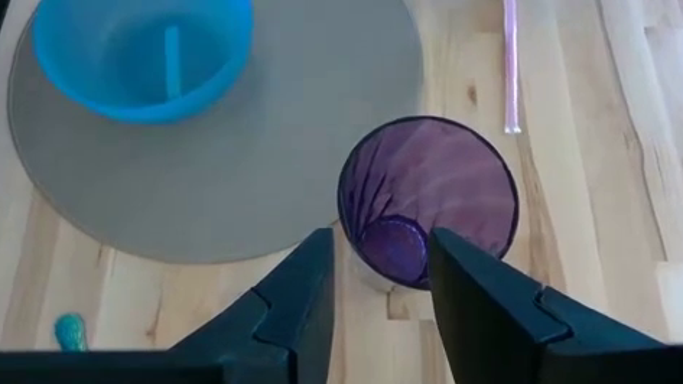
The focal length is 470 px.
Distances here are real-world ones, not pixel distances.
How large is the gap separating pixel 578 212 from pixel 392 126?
237 millimetres

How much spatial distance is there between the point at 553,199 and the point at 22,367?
41.5cm

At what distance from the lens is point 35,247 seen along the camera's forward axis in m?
0.378

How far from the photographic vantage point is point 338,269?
37.6cm

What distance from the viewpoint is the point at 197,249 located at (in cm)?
37.8

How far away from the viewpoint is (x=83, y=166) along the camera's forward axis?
39.8 cm

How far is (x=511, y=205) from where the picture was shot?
23.1cm

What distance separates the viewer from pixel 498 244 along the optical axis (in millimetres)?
226

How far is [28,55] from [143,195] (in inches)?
7.36

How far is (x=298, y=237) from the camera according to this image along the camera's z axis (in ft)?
1.254

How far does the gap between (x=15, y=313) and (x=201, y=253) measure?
146 mm

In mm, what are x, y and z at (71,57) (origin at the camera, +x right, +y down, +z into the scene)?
(-224, -112, 384)

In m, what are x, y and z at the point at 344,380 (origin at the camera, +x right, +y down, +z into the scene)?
(0.002, 0.138, 0.351)

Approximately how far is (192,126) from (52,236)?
14.2cm

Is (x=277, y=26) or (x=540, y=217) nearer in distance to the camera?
(x=540, y=217)

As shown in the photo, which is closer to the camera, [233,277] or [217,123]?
[233,277]

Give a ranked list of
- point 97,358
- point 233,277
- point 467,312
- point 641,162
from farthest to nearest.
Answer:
point 641,162 > point 233,277 > point 467,312 > point 97,358

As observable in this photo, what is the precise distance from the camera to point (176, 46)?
0.433 m

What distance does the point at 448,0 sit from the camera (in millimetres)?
459

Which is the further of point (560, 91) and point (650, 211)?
point (560, 91)

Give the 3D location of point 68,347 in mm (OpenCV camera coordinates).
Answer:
(-203, 115, 353)

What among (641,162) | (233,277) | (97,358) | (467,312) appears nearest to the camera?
(97,358)

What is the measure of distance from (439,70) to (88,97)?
0.301m
